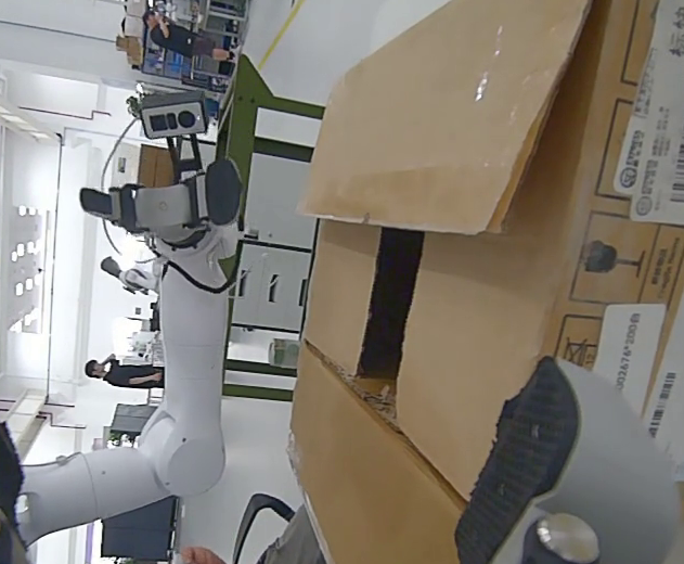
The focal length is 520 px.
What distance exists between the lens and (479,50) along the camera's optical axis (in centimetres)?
26.7

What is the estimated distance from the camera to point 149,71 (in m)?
6.014

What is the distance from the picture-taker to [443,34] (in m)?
0.298

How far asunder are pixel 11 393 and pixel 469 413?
8022mm

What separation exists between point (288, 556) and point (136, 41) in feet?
20.606

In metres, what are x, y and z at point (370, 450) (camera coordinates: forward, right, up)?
(0.318, 0.017, -0.106)

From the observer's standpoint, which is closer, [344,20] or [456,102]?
[456,102]

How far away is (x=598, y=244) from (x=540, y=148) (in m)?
0.044

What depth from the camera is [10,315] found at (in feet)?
22.141

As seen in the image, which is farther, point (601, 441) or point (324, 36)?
point (324, 36)

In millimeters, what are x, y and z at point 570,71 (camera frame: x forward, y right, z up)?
(210, 82, 76)

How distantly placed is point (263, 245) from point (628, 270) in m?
2.070

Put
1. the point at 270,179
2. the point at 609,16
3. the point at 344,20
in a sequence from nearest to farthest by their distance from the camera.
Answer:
the point at 609,16
the point at 270,179
the point at 344,20

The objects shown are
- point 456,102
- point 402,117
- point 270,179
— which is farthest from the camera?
point 270,179

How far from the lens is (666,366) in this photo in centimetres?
22.9

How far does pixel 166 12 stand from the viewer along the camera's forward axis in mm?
5767

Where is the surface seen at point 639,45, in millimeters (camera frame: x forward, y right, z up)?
(201, 102, 82)

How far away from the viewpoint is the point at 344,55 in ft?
9.074

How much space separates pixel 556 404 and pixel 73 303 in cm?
764.7

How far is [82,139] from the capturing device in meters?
6.881

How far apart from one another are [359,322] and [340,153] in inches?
5.41

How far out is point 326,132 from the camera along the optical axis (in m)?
0.480

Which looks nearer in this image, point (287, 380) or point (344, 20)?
point (287, 380)
